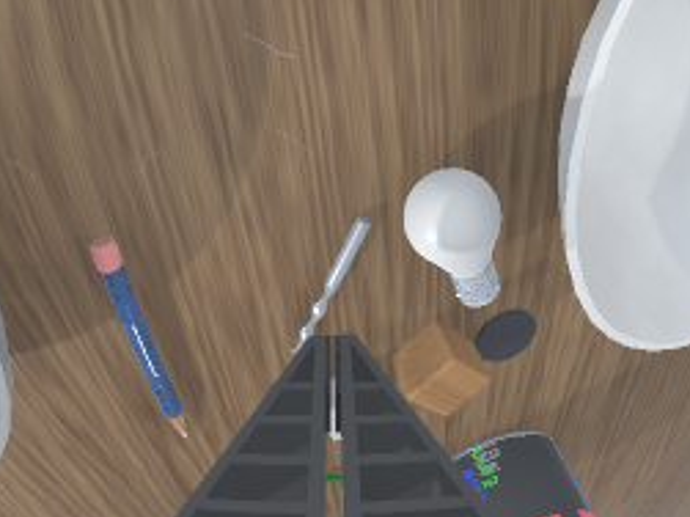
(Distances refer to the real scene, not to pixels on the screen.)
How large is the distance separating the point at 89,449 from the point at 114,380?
1.94 inches

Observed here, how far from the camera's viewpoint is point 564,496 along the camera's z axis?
20.4cm

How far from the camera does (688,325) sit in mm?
154

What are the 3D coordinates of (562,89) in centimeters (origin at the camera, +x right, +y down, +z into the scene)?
(6.5, -4.9, 14.1)

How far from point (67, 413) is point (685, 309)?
234 mm

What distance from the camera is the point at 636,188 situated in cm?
16.2

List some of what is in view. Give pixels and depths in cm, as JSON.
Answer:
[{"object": "pencil", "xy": [136, 328], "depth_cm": 15.3}, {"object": "cube", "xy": [441, 369], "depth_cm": 16.7}, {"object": "bulb", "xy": [457, 229], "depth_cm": 13.0}, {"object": "coin", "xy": [504, 336], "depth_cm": 19.3}]

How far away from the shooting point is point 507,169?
6.05 inches

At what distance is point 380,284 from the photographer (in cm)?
17.0

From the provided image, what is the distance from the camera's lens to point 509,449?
225 millimetres

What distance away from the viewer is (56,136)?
122mm

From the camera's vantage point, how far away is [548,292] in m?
0.19

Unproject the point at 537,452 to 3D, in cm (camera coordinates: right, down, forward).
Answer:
(9.0, 9.2, 22.4)
